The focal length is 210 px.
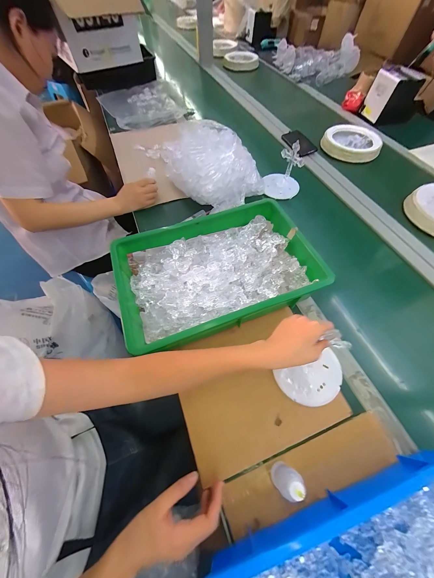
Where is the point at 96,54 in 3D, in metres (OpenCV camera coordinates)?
(-0.521, -1.017, 0.904)

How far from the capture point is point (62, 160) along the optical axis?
625 mm

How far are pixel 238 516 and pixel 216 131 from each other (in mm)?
887

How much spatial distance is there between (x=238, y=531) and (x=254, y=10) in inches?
85.80

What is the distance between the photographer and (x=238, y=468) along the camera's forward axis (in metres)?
0.333

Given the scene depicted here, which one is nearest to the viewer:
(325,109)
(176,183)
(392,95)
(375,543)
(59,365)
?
(59,365)

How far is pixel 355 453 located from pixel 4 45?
1.140 meters

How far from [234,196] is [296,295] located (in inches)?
15.09

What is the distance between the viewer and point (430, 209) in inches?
22.75

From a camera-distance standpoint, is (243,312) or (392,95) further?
(392,95)

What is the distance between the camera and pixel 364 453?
34.9 centimetres

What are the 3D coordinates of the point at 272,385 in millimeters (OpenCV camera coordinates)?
(105, 183, 397)

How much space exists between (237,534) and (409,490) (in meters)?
0.243

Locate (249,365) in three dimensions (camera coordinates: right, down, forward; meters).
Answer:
(0.048, 0.115, 0.312)

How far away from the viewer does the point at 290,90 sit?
1181mm

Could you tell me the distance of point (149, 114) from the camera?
3.086ft

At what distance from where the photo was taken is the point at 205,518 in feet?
0.873

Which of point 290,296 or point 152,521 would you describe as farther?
point 290,296

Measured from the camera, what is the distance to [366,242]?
0.782 metres

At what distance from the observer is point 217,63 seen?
1328 millimetres

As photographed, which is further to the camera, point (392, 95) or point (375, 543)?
point (392, 95)

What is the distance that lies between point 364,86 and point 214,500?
56.12 inches

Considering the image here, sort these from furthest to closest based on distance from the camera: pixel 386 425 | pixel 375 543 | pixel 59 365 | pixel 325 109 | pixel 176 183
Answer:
pixel 325 109 > pixel 176 183 > pixel 386 425 > pixel 375 543 > pixel 59 365
